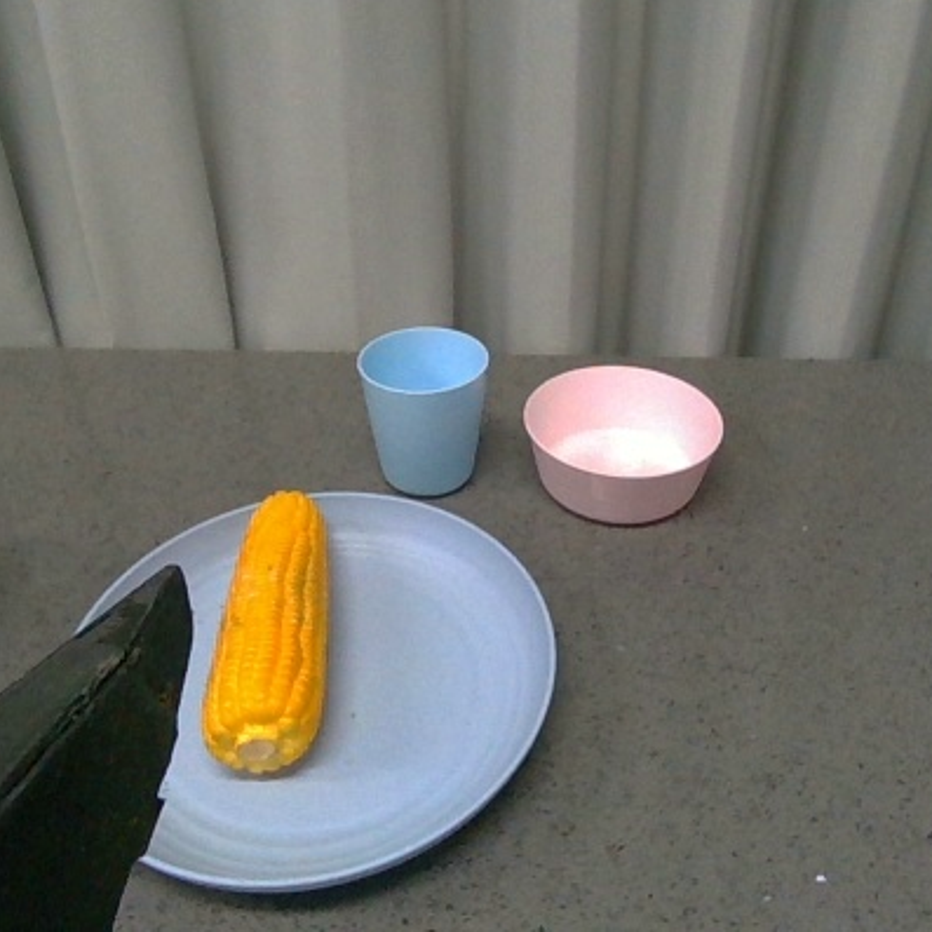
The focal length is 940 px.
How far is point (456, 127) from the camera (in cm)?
66.6
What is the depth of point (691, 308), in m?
0.723
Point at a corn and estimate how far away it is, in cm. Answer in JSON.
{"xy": [271, 630], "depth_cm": 40.5}
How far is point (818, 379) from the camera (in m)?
0.696
